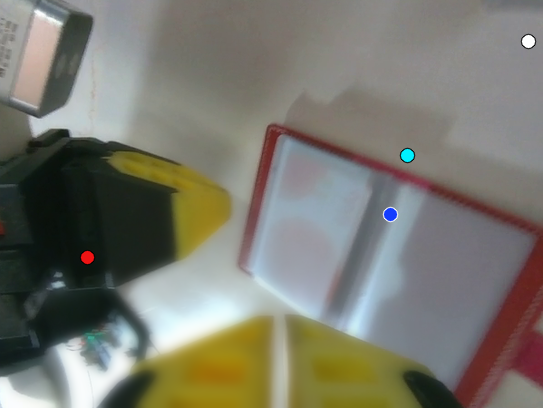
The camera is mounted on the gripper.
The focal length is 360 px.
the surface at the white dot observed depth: 0.131 meters
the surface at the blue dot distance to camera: 0.170 meters
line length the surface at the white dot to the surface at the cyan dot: 0.061 meters
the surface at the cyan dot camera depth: 0.166 meters
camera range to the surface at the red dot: 0.167 meters
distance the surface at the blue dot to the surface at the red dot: 0.145 meters
